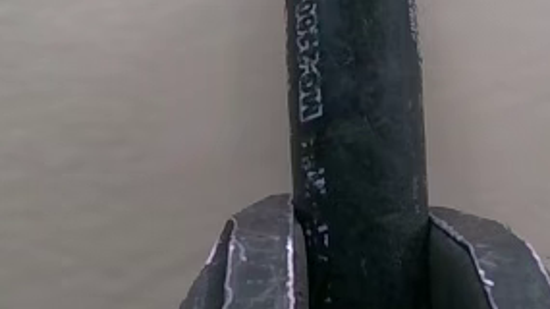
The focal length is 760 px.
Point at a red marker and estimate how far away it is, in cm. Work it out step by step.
Position in the image: (354, 161)
Opposite edges: (291, 175), (424, 168)
Apparent size = sqrt((424 - 291)^2 + (175 - 168)^2) = 133 px
True size: about 1.6 cm
Distance = focal length * true size / apparent size = 760 * 1.6 / 133 = 9.1 cm
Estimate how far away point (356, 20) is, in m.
0.096
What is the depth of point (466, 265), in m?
0.080
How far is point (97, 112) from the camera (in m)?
0.108
